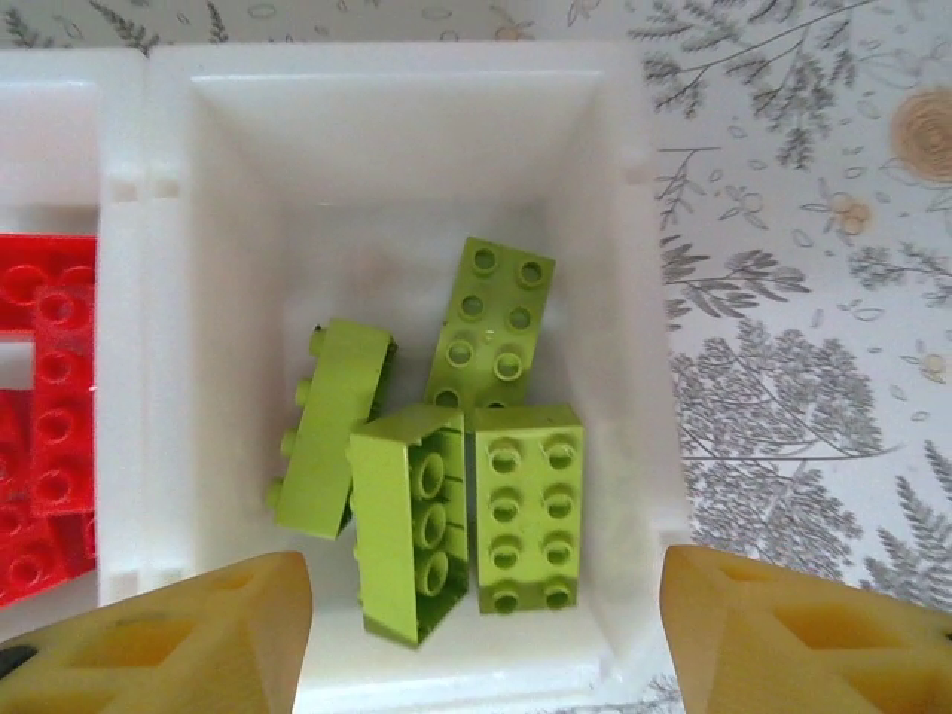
[request] hmm, the lime-green plastic brick seen at (408, 457)... left of my hand or right?
[a] left [b] right
[reply] a
[request] I'm aiming for the green lego seen at (342, 397): left or right from here?
[a] right [b] left
[reply] b
[request] With respect to the gripper, is the red lego seen at (61, 469) located on the left or on the right?
[a] left [b] right
[reply] a
[request] Is the lime-green plastic brick seen at (408, 457) still farther away than 5.6 inches along the line the tool tip is pointing?
[a] Yes [b] No
[reply] b
[request] How much further along its pointing direction must the tool tip go to reach the level of the green lego seen at (342, 397)?
[a] 3.2 inches [b] 11.1 inches [c] 6.0 inches [d] 1.8 inches
[reply] a
